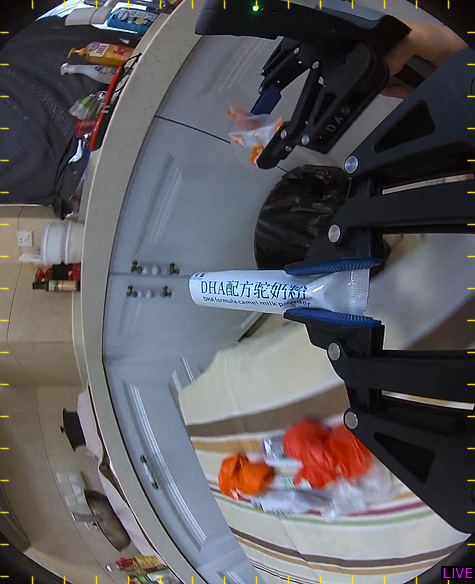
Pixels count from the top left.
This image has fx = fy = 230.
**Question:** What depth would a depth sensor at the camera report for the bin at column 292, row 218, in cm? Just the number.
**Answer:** 48.4

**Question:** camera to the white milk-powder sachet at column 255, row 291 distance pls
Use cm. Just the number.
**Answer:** 13.2

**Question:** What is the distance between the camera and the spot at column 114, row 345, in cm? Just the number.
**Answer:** 65.0

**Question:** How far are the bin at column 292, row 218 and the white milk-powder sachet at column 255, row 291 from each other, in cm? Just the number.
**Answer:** 40.6

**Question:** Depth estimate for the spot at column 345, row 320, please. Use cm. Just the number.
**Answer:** 7.6

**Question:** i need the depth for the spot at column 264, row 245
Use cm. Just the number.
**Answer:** 50.3

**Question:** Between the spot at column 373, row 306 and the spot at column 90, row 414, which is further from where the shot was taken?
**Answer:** spot at column 90, row 414

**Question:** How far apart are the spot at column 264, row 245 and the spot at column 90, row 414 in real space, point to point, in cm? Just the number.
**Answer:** 79.2

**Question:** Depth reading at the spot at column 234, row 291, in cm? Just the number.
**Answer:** 14.3

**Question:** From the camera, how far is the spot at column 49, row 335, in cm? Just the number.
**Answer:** 64.6

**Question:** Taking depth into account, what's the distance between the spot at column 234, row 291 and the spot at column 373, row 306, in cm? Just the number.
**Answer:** 10.5

